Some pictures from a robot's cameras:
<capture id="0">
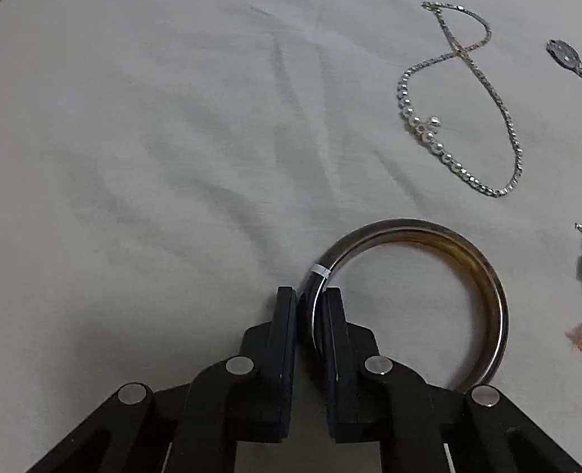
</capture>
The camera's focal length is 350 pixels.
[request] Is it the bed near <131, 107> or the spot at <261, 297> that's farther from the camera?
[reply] the bed near <131, 107>
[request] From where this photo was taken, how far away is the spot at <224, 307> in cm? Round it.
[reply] 13 cm
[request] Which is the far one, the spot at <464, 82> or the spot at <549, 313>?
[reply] the spot at <464, 82>
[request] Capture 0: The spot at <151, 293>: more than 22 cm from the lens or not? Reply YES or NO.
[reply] NO
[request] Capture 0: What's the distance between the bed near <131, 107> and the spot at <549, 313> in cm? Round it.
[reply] 24 cm
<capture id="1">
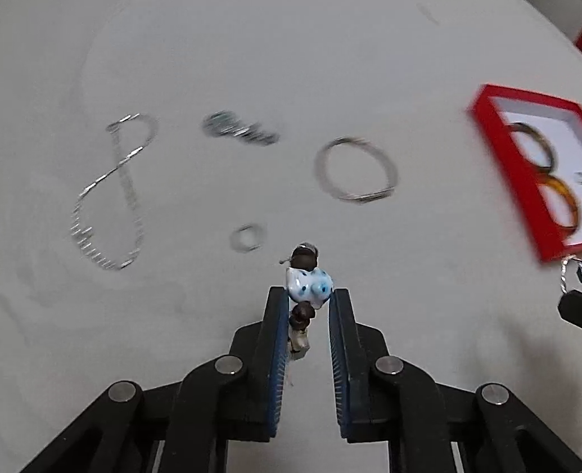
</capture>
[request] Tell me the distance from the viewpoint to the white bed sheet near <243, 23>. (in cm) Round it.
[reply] 39 cm
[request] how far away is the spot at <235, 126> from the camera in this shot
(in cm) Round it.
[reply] 30 cm
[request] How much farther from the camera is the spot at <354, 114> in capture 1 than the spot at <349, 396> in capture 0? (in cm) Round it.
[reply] 24 cm
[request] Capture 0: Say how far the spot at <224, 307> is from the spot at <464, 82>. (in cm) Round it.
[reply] 18 cm
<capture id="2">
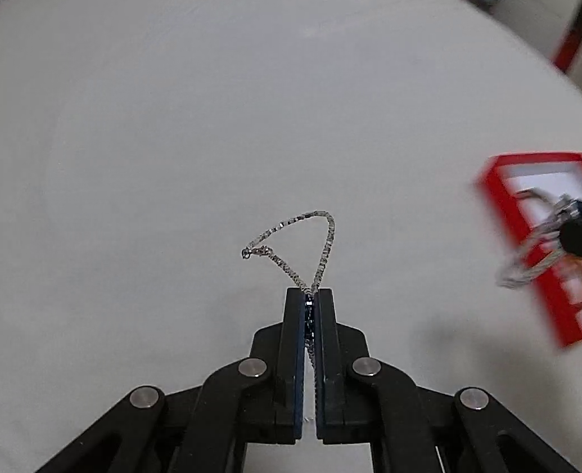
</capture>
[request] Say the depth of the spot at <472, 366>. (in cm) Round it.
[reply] 23 cm
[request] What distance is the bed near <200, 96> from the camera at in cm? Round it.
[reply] 37 cm
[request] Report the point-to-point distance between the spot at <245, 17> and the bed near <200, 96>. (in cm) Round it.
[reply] 27 cm
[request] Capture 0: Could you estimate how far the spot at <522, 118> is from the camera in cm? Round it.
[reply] 16 cm
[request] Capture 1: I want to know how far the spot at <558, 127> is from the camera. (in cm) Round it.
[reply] 36 cm
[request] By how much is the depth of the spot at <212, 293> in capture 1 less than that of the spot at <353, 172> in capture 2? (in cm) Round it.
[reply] 10 cm
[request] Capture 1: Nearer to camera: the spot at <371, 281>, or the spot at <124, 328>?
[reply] the spot at <124, 328>
